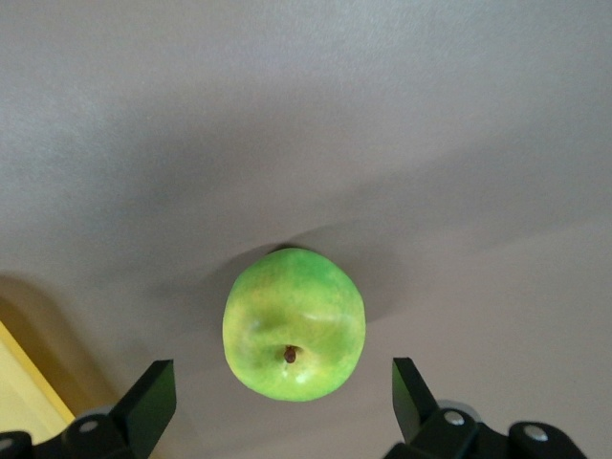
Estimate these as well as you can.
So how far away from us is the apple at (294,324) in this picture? 17.9 cm
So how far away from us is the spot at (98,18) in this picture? 18.3 cm
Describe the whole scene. A green apple with a short brown stem sits on a plain grey surface, with soft shadows around it. Two black gripper fingers reach in from the bottom corners. Part of a yellow object is visible at the lower left edge.
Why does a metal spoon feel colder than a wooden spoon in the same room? Metal conducts heat away from your hand faster than wood does.
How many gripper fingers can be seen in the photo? There are two gripper fingers.
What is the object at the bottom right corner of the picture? A black gripper finger
